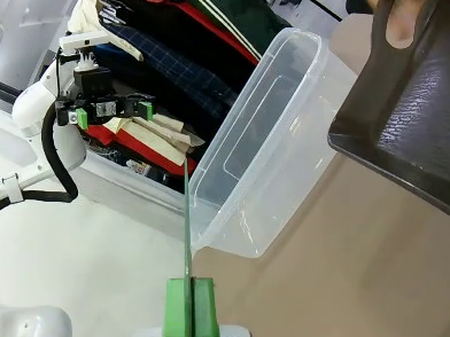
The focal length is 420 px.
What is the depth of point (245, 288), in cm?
59.0
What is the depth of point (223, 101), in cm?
170.1
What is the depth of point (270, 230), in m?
0.559
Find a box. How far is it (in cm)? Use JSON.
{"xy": [264, 145], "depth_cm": 48.1}
